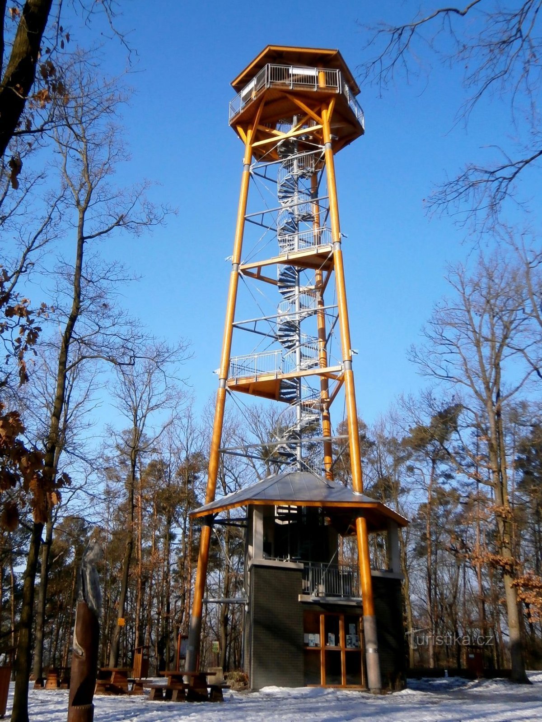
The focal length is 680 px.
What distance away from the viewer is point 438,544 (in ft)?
106

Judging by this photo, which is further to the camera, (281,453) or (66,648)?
(66,648)

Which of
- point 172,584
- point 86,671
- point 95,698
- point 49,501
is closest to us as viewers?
point 49,501

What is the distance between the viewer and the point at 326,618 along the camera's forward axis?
17.7 m

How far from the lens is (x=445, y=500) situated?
3569cm

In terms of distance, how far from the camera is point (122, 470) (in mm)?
30312

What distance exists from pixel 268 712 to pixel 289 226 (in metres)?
15.3

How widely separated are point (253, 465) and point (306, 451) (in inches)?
155

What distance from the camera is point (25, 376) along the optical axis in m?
5.96

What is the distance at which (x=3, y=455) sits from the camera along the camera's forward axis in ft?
15.1

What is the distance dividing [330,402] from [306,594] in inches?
256

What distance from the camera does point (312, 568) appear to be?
18109 mm

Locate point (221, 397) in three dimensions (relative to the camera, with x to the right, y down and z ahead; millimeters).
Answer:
(-1504, 1096, 20516)

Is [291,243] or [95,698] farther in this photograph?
[291,243]

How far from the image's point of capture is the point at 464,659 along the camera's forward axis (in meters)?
39.5

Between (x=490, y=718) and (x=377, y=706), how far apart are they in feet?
7.81

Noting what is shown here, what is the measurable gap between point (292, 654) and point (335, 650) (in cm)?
142

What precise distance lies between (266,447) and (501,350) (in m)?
14.6

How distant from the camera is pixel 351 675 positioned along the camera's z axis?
17625 millimetres

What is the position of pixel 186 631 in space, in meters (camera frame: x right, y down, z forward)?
(-4.28, 13.67, 34.44)

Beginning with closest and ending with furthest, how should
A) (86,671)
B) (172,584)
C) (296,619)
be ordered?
(86,671), (296,619), (172,584)

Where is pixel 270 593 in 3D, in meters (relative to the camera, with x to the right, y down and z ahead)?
(-0.01, 5.80, 16.98)

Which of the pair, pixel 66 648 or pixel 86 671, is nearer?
pixel 86 671
